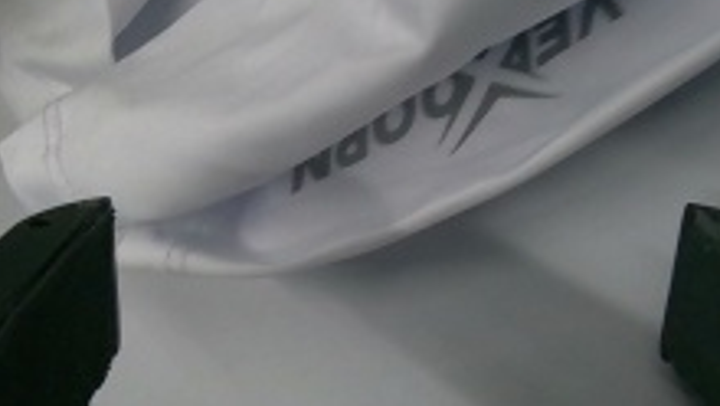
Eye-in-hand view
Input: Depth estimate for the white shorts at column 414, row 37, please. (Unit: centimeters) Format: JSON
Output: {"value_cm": 11}
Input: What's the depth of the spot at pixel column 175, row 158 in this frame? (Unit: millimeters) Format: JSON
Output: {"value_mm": 120}
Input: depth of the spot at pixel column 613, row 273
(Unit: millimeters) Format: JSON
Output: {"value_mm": 114}
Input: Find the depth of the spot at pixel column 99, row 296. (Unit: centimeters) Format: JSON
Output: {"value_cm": 9}
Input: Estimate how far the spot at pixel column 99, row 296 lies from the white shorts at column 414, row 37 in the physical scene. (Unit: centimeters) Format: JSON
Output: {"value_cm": 6}
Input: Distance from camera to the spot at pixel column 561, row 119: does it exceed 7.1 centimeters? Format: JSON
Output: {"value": true}
